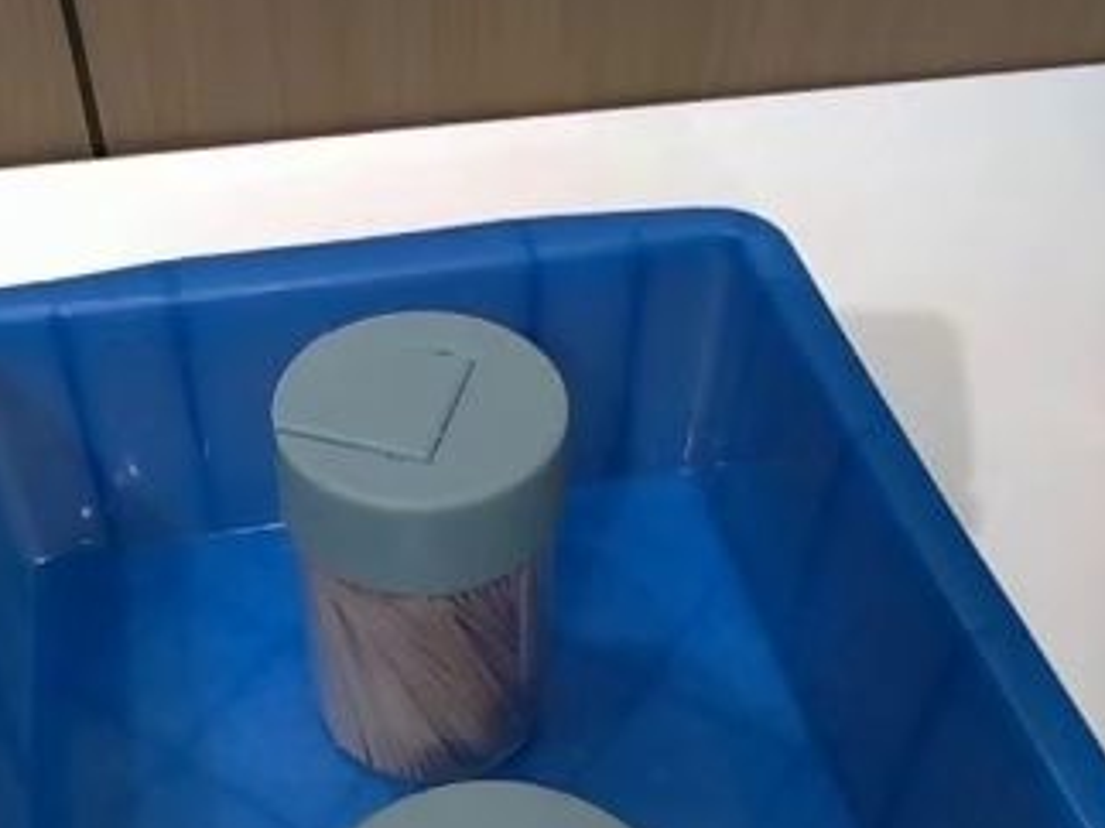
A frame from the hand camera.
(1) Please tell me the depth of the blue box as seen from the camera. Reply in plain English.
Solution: The distance between the lens and the blue box is 0.273 m.
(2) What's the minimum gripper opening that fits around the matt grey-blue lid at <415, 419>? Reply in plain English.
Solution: The physical width of the matt grey-blue lid at <415, 419> comes out to 0.044 m.
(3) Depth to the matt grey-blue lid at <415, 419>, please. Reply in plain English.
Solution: Along the camera's viewing axis, the matt grey-blue lid at <415, 419> is 0.215 m out.
